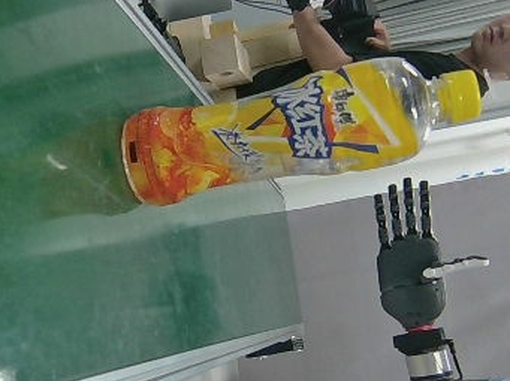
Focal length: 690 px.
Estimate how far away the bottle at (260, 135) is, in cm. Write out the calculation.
Actual span ≈ 21.8 cm
Endpoints: (125, 163), (480, 92)
Apparent span = √((480 − 125)² + (163 − 92)²) = 362 px
Distance = focal length × actual span / apparent span = 690 × 21.8 / 362 = 41.6 cm
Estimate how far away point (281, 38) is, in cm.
201.7
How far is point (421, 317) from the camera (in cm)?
118.4
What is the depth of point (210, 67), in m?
1.800
